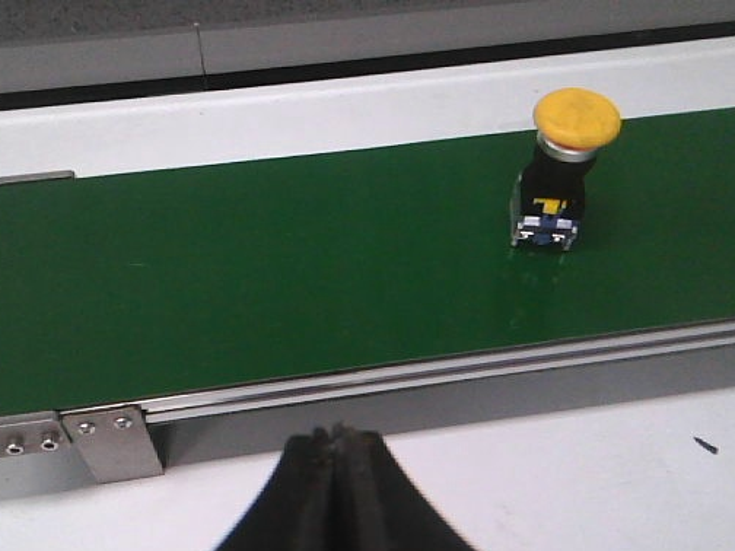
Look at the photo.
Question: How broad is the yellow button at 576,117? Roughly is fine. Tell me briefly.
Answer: 37 mm, roughly.

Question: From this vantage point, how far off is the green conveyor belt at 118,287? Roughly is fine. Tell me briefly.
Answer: 356 mm from the camera.

